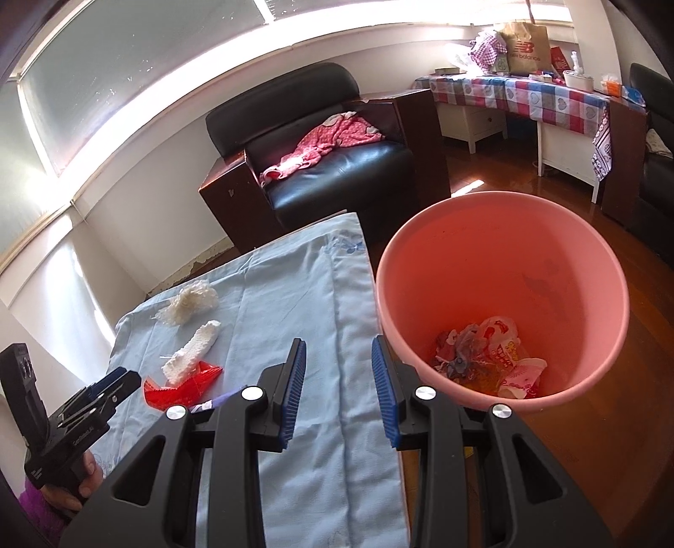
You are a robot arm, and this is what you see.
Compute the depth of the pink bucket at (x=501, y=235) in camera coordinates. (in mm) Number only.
249
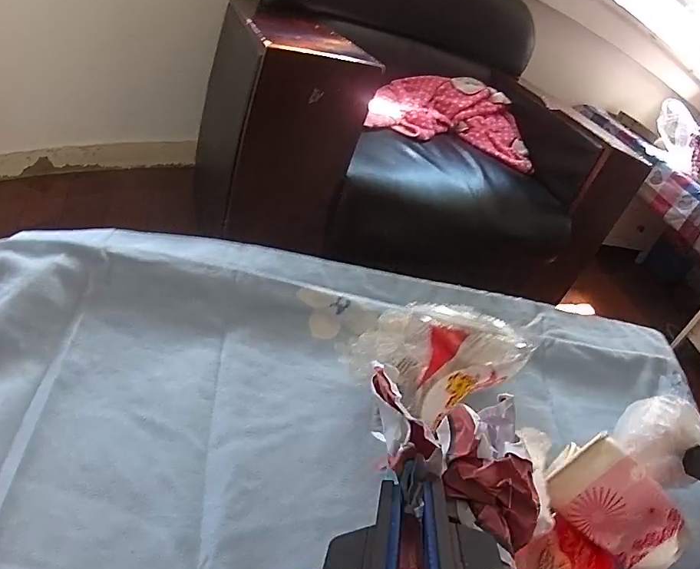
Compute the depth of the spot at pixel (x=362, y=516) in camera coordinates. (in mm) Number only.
191
